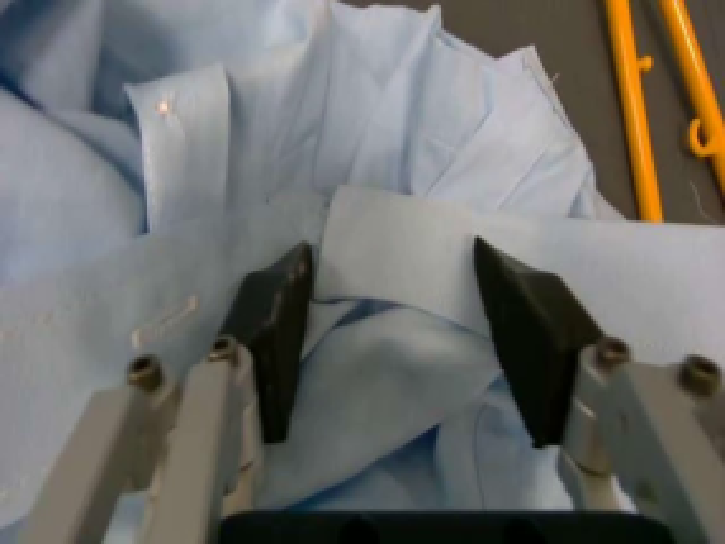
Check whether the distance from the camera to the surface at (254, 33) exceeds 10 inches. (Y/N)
N
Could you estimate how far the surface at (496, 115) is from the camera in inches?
6.4
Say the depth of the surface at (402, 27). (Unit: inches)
6.5
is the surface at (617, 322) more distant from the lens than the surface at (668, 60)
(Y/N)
N
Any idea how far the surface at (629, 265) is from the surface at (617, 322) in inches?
0.8
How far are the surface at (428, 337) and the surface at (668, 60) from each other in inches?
9.4
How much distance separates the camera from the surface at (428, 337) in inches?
5.7
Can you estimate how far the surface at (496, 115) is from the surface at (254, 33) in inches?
4.2
